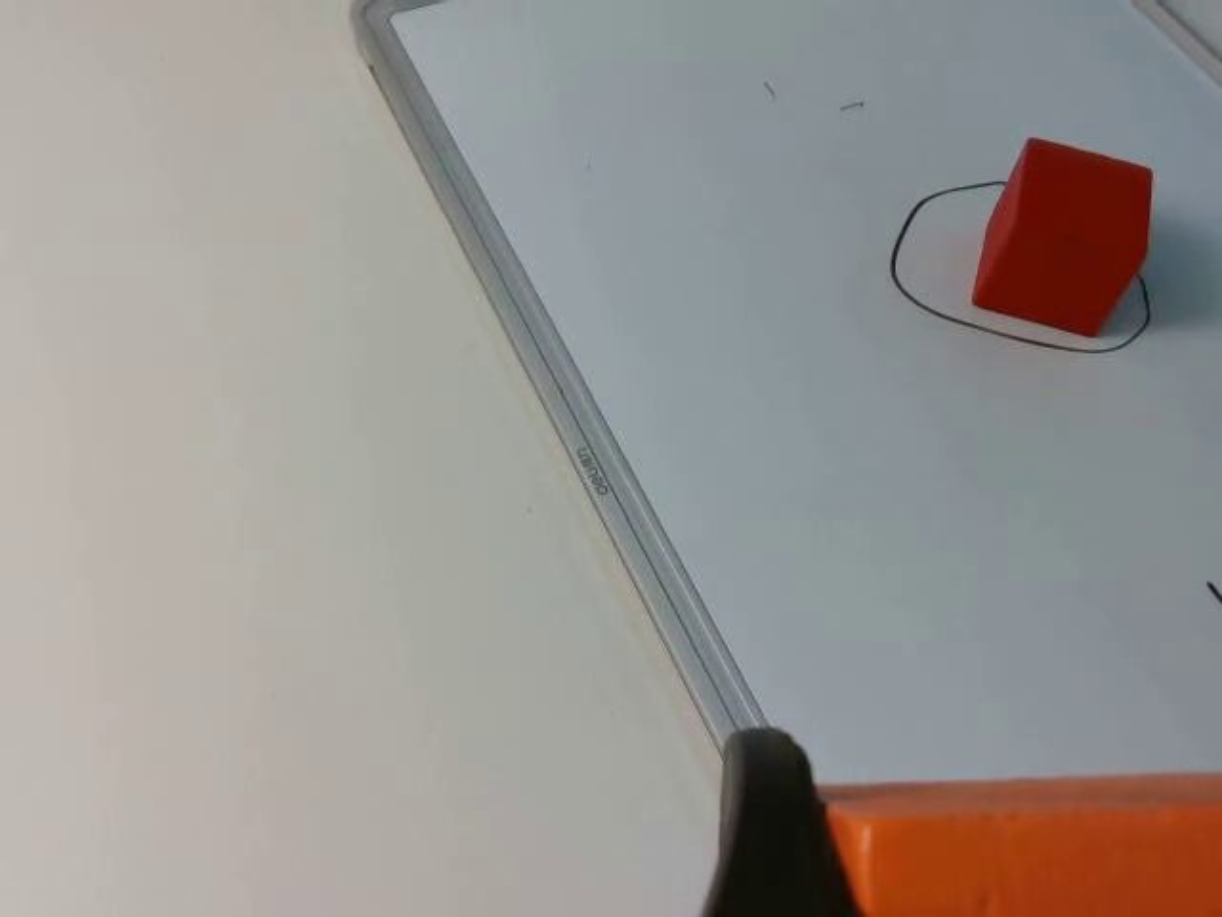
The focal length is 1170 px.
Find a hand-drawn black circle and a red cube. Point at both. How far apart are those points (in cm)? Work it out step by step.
Hand-drawn black circle: pixel (978, 186), depth ≈ 52.4 cm
Red cube: pixel (1066, 239), depth ≈ 44.4 cm
Offset in the image plane ≈ 4.1 cm
Depth offset = 52.4 - 44.4 = 8.0 cm
Straight-line distance = √(offset in the image plane² + depth offset²) = √(4.1² + 8.0²) = 9.0 cm
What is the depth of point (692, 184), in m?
0.52
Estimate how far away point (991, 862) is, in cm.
8.8
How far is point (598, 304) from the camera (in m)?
0.48
